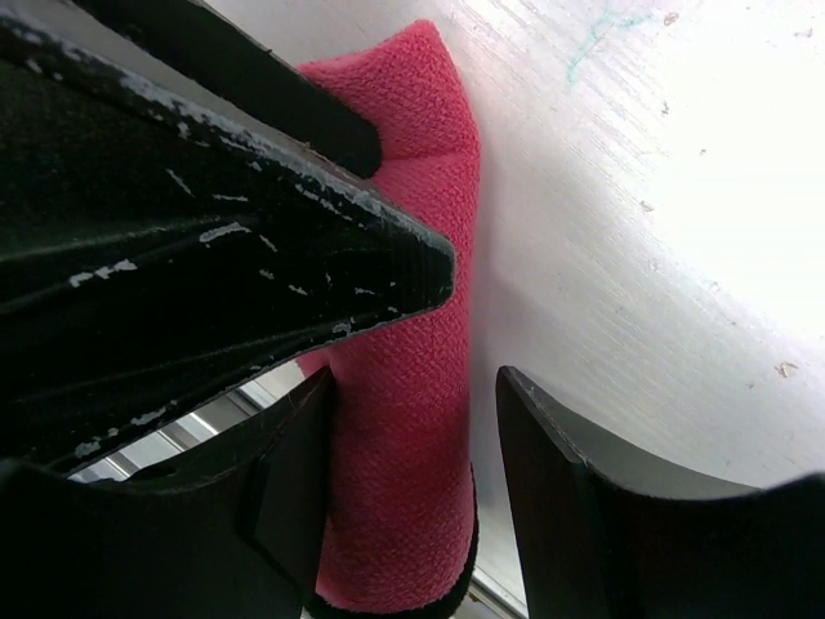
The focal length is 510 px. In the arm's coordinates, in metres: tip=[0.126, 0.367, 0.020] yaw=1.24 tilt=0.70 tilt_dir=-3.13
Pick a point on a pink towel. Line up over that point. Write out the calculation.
Pink towel: at (402, 529)
Going straight down, the gripper lands at: (418, 378)
Offset right in the picture ≈ 0.005 m (measured parallel to the ground, though from here the point appears left of the landing spot)
Offset up in the picture ≈ -0.029 m
Picture right, in the arm's axes = (cos(yaw), sin(yaw)) = (cos(1.24), sin(1.24)) = (0.325, 0.946)
Picture up, in the arm's axes = (-sin(yaw), cos(yaw)) = (-0.946, 0.325)
Move = offset right * picture right + offset up * picture up = 0.005 * (0.325, 0.946) + (-0.029) * (-0.946, 0.325) = (0.029, -0.005) m
New position = tip + move = (0.126, 0.367) + (0.029, -0.005) = (0.155, 0.362) m
Length of the move = sqrt(0.029^2 + (-0.005)^2) = 0.029 m
Lined up before the move (within 0.02 m)? 0.029 >= 0.02, so no
